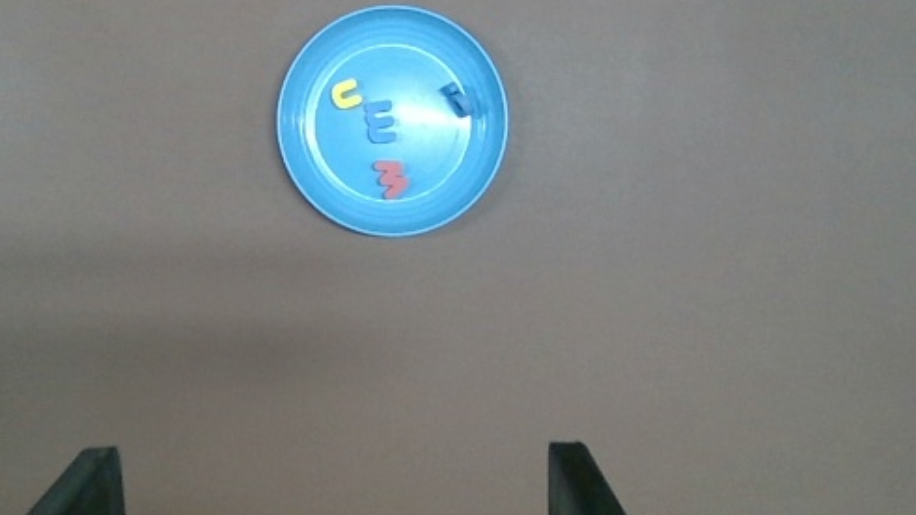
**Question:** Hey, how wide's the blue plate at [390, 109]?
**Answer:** About 19.5 centimeters, judging by the image.

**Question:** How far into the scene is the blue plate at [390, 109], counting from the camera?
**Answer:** Looks like 63.6 centimeters.

